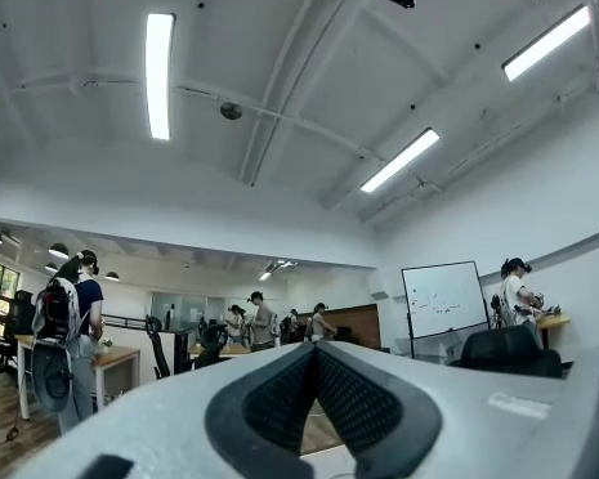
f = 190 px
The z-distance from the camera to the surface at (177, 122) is 7ft.
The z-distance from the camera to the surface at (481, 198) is 7ft.
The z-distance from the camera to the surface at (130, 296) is 14ft.
